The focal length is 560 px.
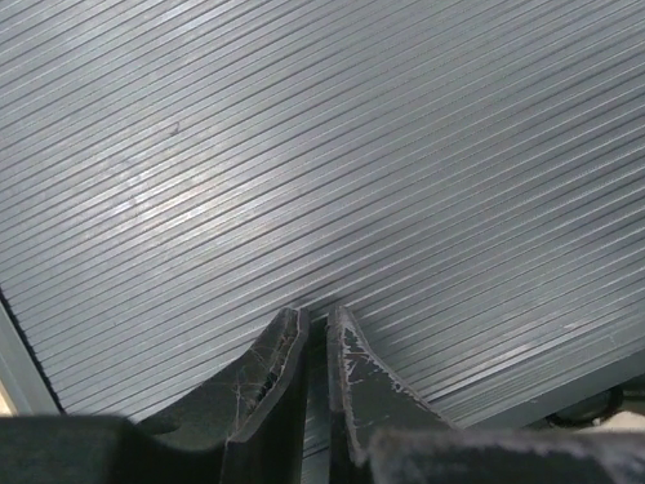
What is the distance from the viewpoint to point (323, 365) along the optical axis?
154mm

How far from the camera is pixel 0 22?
15.0cm

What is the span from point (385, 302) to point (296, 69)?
0.222 feet

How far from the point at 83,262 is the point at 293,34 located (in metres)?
0.085

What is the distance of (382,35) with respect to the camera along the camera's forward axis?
0.477 ft

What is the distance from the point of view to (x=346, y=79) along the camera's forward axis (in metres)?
0.147

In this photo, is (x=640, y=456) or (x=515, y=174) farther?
(x=515, y=174)

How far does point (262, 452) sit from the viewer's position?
0.239ft

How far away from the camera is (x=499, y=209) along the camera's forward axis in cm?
14.9

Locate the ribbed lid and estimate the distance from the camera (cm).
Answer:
(372, 105), 14.8 cm

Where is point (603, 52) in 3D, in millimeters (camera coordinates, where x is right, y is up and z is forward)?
(75, 51, 143)

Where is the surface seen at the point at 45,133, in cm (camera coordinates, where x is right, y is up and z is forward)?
(-7.6, 3.0, 15.3)

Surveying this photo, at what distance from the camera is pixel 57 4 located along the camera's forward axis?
0.148m

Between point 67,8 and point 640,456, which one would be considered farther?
point 67,8

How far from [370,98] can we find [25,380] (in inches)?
4.94

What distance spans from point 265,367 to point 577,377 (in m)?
0.097

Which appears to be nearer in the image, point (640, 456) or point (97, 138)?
point (640, 456)

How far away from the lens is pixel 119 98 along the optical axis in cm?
15.1
